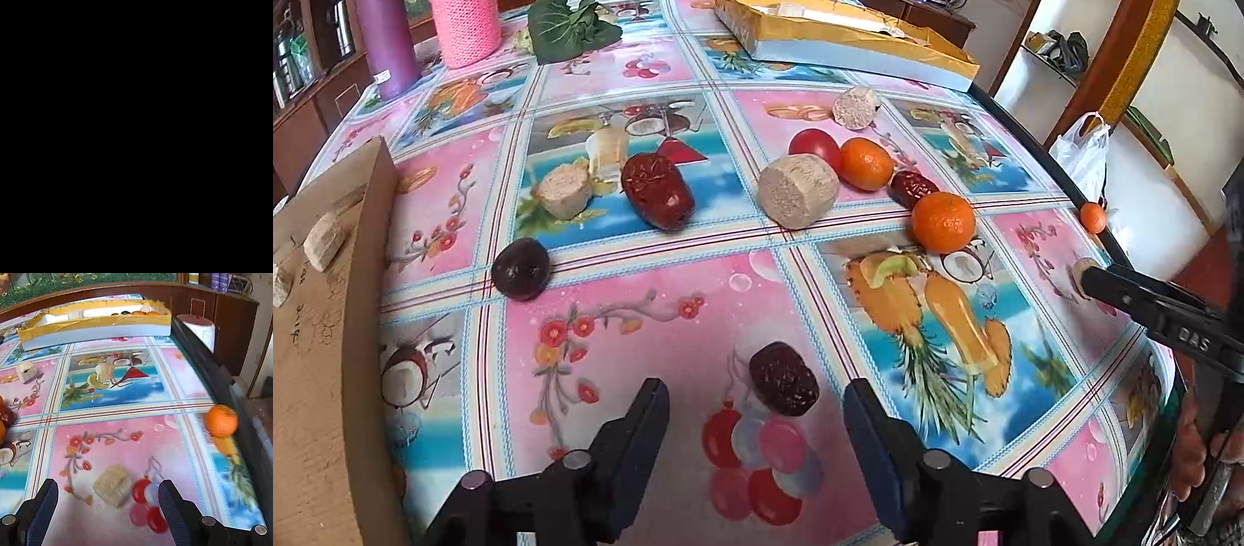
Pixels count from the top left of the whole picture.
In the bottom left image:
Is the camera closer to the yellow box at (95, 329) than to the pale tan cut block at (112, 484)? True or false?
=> False.
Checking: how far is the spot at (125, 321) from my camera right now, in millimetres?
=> 314mm.
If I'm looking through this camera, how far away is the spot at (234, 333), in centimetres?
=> 127.8cm.
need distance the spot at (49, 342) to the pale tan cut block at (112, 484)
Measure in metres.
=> 0.297m.
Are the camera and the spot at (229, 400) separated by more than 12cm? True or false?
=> True.
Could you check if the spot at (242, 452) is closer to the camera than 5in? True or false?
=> False.
